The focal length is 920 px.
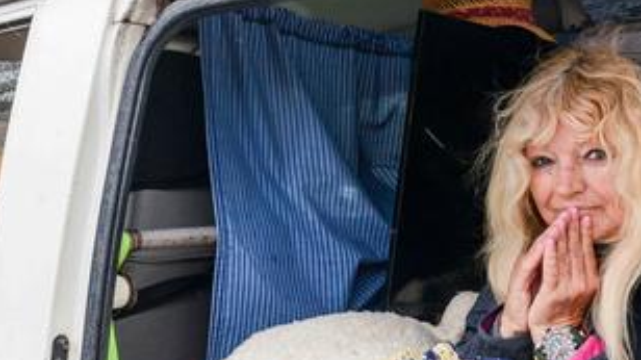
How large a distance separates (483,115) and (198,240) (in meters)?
0.88

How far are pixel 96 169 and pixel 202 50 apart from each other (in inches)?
21.9

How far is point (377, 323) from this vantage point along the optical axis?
1.97m

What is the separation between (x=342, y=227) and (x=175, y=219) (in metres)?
0.45

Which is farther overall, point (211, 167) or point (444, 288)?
point (444, 288)

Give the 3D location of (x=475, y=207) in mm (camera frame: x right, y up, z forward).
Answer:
(426, -76, 2532)

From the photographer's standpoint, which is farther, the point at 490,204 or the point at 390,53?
the point at 390,53

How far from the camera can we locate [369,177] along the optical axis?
2.50 m

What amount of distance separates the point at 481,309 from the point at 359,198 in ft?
1.55

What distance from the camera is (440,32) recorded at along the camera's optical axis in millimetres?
2250

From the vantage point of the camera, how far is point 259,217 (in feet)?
6.77

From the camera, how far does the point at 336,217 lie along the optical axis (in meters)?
2.28

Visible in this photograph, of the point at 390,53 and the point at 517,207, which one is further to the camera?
the point at 390,53

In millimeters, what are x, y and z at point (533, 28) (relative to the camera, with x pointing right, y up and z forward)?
(564, 400, 2471)

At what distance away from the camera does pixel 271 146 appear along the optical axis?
2.13 meters

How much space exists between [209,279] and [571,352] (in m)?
0.87

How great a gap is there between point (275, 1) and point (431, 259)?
4.22ft

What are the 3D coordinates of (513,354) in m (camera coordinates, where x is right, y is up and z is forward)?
(0.38, -0.35, 1.82)

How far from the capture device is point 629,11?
8.89 ft

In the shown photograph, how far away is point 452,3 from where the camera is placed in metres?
2.35

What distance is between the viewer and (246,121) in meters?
2.08
